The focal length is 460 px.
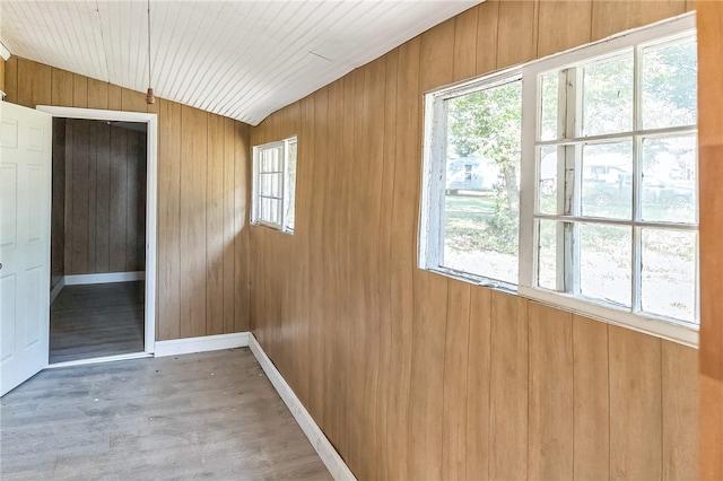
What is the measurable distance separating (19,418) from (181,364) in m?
1.24

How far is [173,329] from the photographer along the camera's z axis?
4320 mm

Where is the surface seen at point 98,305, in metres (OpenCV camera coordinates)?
(-3.30, 0.82, 5.84)

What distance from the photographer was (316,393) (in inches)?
111

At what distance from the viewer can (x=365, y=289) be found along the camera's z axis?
2.22 metres

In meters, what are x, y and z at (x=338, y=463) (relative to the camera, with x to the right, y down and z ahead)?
(-0.12, 1.18, 2.46)

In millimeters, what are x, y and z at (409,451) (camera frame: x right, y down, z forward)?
(194, 850, 1875)

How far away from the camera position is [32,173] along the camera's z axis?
3.53 metres

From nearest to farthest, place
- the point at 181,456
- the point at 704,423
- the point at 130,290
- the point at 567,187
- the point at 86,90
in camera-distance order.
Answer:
the point at 704,423, the point at 567,187, the point at 181,456, the point at 86,90, the point at 130,290

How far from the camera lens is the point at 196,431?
292cm

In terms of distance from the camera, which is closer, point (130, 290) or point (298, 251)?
point (298, 251)

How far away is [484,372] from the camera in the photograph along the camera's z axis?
1475 mm

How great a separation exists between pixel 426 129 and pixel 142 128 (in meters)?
6.59

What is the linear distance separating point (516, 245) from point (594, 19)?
641 mm

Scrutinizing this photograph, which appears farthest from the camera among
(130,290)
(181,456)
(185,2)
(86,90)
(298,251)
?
(130,290)

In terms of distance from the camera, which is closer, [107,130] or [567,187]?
[567,187]

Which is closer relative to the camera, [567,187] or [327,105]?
[567,187]

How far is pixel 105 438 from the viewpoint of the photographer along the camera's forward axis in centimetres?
281

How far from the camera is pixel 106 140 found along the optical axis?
275 inches

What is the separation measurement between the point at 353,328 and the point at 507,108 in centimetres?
133

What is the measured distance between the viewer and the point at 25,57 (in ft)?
11.8

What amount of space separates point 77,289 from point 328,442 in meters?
5.59

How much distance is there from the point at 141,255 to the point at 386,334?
6512mm
